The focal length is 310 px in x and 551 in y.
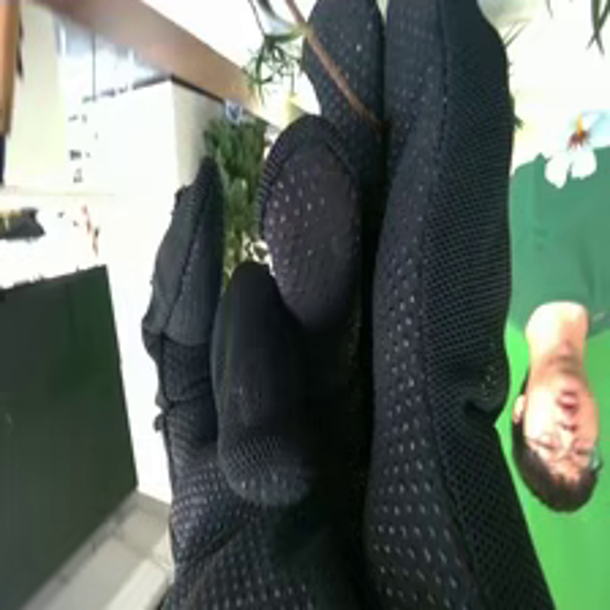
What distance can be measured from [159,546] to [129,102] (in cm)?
187.0

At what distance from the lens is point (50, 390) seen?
0.600 metres

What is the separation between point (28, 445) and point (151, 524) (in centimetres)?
233.2

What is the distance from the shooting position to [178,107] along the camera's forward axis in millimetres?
1965

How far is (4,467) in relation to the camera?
52.8 centimetres

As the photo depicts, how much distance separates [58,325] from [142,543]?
89.13 inches

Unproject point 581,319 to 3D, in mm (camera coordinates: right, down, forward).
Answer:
(584, 21, 652)

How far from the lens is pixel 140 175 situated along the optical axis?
2037mm

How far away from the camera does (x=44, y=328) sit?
1.967 ft

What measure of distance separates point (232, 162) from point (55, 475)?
5.335ft

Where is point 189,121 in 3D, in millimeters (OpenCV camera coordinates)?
(-778, -667, 2004)

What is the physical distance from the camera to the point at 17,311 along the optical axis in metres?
0.563

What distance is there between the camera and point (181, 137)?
2.002 meters

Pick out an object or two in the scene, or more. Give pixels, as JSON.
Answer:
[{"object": "thin brown stem", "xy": [330, 66]}]

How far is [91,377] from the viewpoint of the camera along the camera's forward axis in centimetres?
67.8
